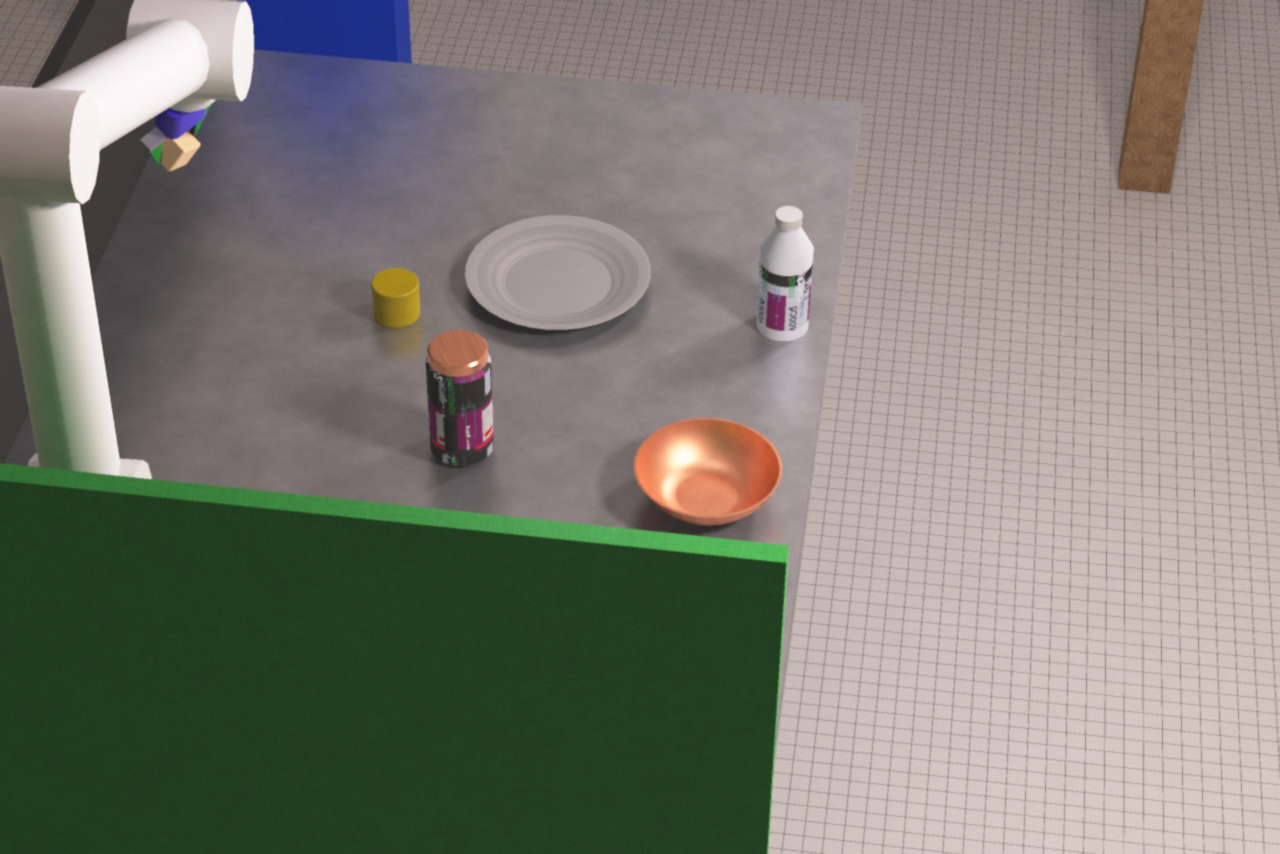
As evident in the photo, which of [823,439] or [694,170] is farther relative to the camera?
[823,439]

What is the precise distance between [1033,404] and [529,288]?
133.3 cm

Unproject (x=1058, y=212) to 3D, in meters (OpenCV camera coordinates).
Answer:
(0.724, -0.371, 4.601)

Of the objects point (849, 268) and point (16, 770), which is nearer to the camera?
point (16, 770)

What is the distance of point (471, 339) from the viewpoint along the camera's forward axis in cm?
283.5

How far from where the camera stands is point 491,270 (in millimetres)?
3141

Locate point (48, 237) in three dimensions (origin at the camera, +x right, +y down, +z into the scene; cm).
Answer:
(-51.2, -16.4, 230.1)

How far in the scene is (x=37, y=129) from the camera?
222.8cm

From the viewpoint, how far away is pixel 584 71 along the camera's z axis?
4.91 m

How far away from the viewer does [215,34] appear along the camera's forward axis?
8.345 feet

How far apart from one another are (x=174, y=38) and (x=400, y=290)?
60.9 centimetres

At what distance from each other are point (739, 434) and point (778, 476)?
0.284 ft

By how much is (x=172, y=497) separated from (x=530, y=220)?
112.4 cm

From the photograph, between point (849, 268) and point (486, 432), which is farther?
point (849, 268)

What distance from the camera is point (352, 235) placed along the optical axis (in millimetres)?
3206

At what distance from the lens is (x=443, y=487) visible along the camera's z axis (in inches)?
113.06

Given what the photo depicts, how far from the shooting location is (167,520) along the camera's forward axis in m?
2.16

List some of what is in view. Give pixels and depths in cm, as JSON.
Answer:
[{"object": "block", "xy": [178, 151], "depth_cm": 280.5}, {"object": "bottle", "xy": [785, 278], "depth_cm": 300.4}]
